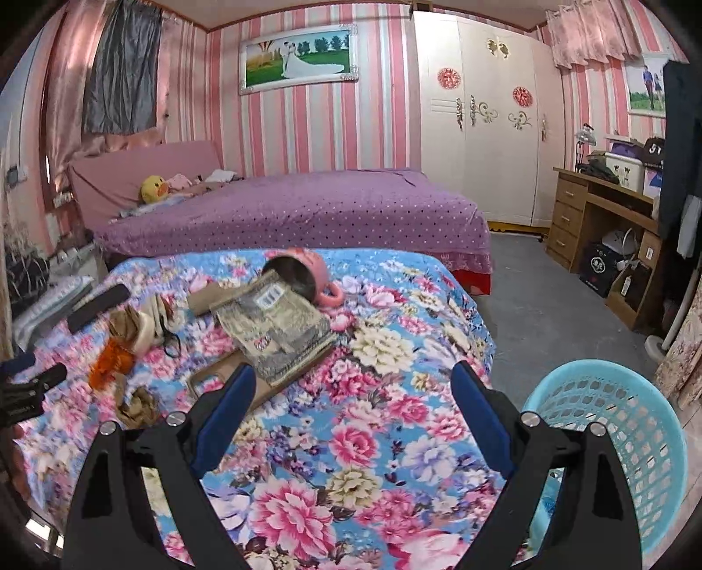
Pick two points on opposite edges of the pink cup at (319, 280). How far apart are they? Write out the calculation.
Real size ~ 10.1 cm
Endpoints: (278, 254), (344, 296)
Size in pixels = sqrt((344 - 278)**2 + (296 - 254)**2) = 78 px
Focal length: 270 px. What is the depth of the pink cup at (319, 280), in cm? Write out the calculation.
Depth = focal length * real size / size in pixels = 270 * 10.1 / 78 = 35.0 cm
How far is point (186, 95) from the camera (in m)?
1.934
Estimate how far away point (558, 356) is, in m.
0.853
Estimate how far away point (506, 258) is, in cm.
174.3
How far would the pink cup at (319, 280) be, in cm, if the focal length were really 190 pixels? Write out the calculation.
Depth = focal length * real size / size in pixels = 190 * 10.1 / 78 = 24.6 cm
